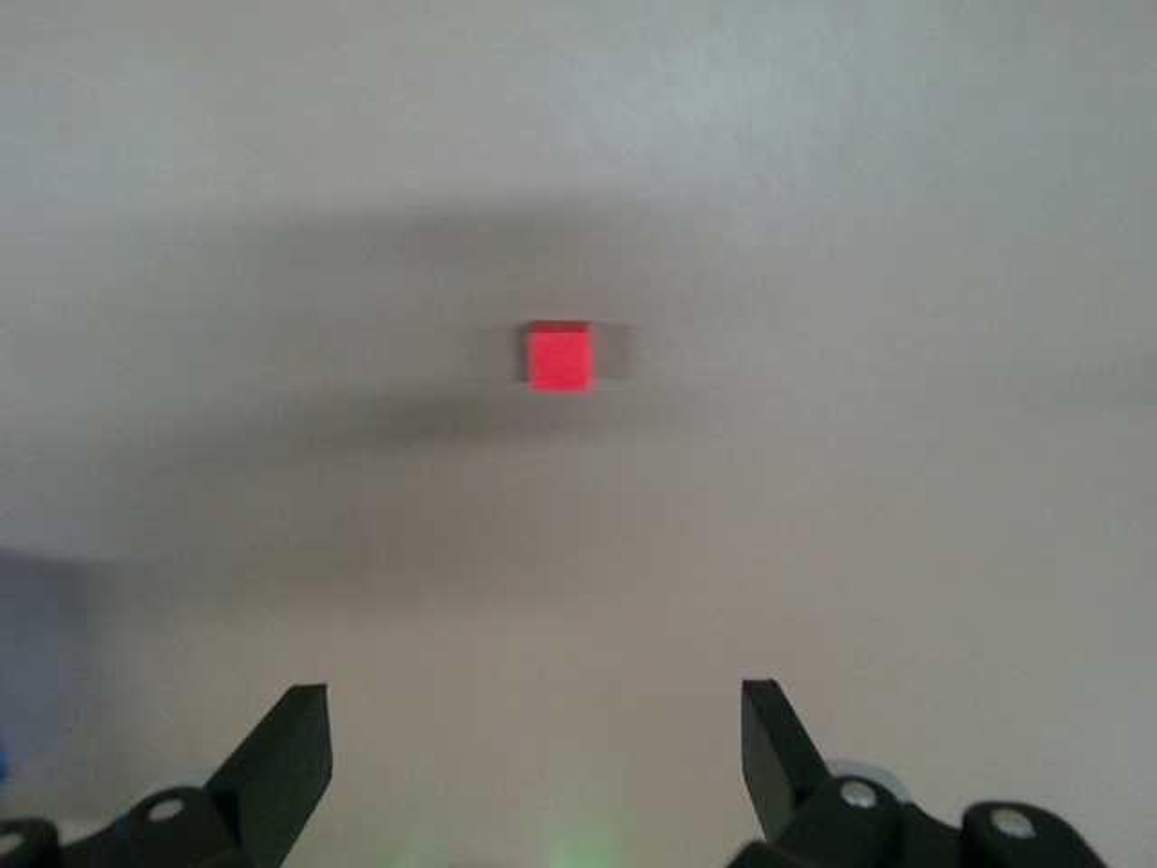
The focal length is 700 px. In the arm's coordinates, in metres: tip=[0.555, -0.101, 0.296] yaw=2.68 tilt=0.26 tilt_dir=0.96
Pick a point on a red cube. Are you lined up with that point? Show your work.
Red cube: at (555, 342)
Going straight down, the gripper lands at: (578, 369)
Offset right in the image ≈ -0.013 m
Offset up in the image ≈ 0.016 m
Image right, in the arm's axes = (cos(yaw), sin(yaw)) = (cos(2.68), sin(2.68)) = (-0.895, 0.445)
Image up, in the arm's axes = (-sin(yaw), cos(yaw)) = (-0.445, -0.895)
Move = offset right * image right + offset up * image up = -0.013 * (-0.895, 0.445) + 0.016 * (-0.445, -0.895) = (0.005, -0.020) m
New position = tip + move = (0.555, -0.101) + (0.005, -0.020) = (0.560, -0.121) m
Distance to move = sqrt(0.005^2 + (-0.020)^2) = 0.021 m
Lined up (within 0.02 m)? 0.021 >= 0.02, so no
